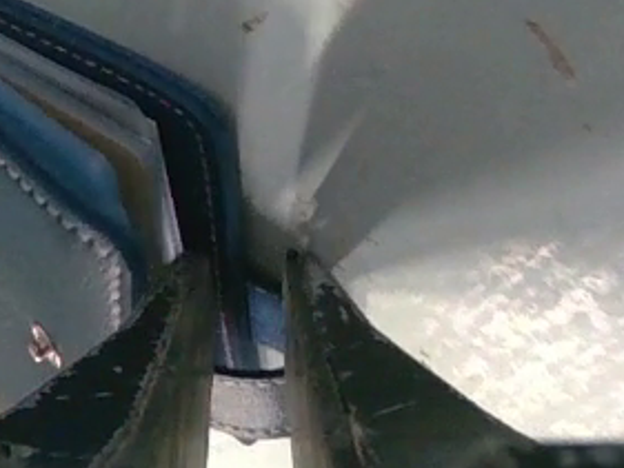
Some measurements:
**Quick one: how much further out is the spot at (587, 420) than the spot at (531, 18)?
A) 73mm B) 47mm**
B)

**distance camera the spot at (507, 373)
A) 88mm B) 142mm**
B)

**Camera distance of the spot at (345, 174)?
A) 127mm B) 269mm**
A)

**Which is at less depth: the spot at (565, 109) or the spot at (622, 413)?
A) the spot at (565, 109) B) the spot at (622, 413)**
A)

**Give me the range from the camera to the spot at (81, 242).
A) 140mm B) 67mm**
A)

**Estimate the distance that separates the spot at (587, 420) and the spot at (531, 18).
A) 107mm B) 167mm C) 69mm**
C)

